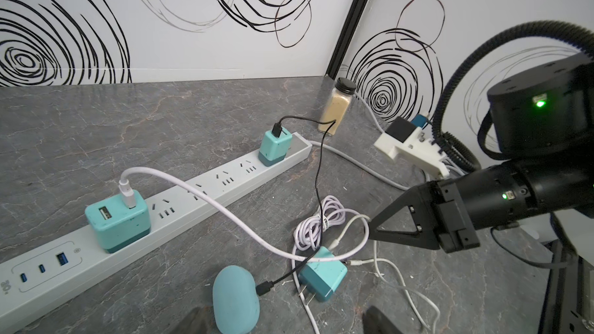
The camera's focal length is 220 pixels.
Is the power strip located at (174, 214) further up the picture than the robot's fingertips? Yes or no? yes
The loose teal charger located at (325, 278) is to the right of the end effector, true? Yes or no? yes
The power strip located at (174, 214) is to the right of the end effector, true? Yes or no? no
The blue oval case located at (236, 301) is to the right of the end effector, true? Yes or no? no
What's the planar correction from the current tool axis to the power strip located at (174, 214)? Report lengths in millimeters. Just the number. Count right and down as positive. (-121, 47)
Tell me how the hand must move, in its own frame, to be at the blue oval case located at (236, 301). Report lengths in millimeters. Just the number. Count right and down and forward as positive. (-43, 91, 75)
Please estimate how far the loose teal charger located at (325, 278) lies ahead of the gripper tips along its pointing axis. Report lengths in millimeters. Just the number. 114
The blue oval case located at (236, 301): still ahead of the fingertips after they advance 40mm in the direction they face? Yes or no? yes
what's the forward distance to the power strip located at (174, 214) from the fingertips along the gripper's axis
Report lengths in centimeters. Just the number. 14.4
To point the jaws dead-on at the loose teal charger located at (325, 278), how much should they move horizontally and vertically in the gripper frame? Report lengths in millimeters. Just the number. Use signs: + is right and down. (47, 107)
